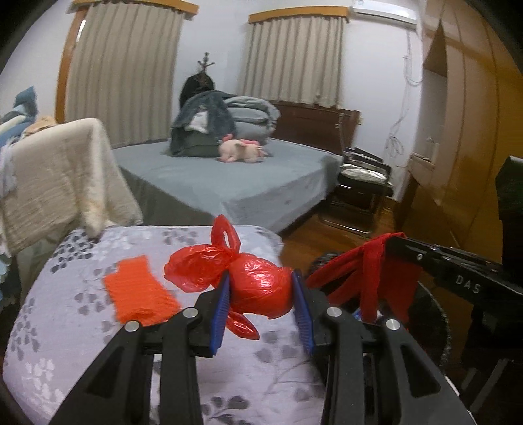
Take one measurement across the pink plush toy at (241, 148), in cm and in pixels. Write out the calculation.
True span ~ 28.9 cm
Edges: (218, 147), (262, 149)
Span in pixels = sqrt((262 - 218)**2 + (149 - 147)**2) = 44 px
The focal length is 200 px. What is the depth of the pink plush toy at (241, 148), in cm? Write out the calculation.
Distance from the camera = focal length * true span / span in pixels = 200 * 28.9 / 44 = 131.4 cm
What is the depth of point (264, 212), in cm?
97.9
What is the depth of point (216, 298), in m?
0.09
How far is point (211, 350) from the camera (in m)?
0.06
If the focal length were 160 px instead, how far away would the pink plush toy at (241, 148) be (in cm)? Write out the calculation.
Distance from the camera = focal length * true span / span in pixels = 160 * 28.9 / 44 = 105.1 cm
